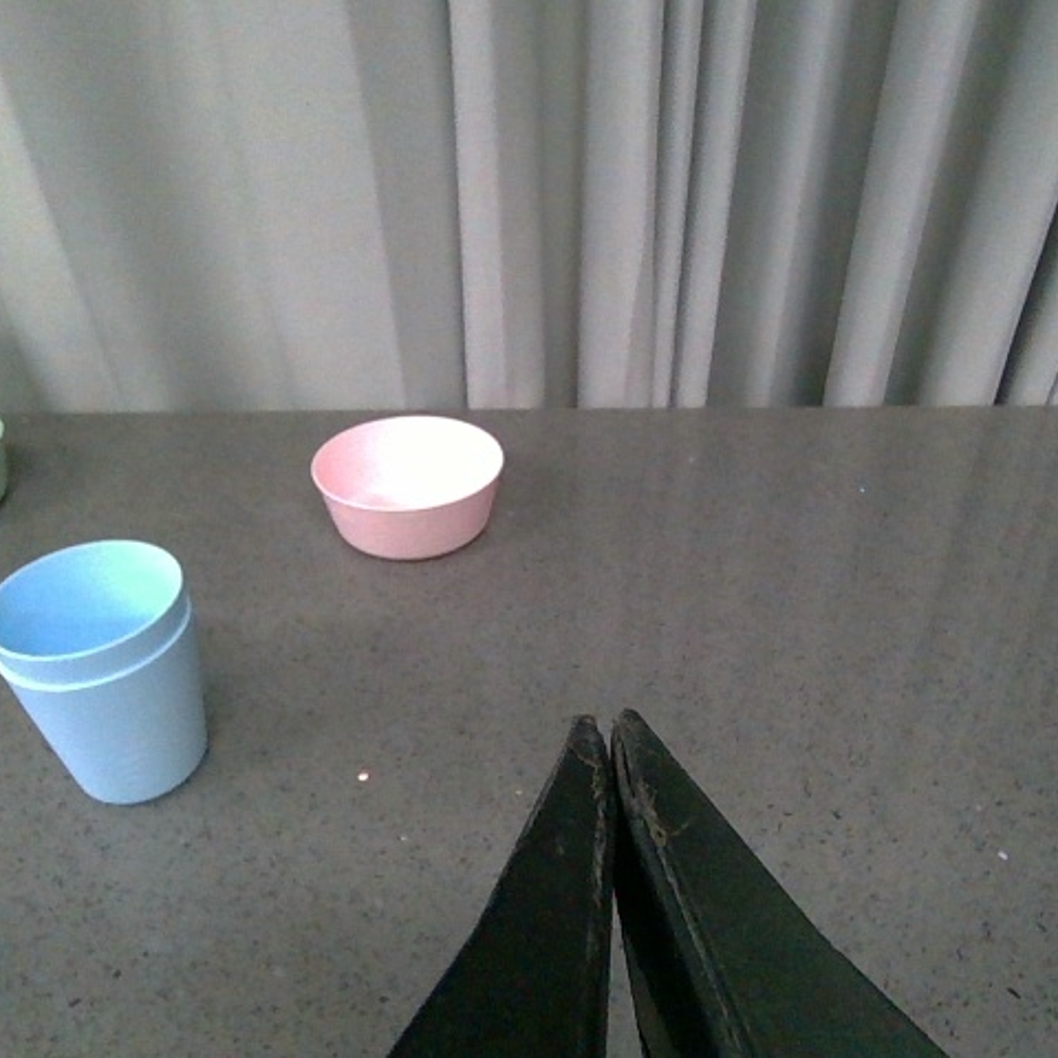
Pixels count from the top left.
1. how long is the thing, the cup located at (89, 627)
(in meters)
0.113 meters
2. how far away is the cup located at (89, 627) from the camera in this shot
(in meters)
0.391 meters
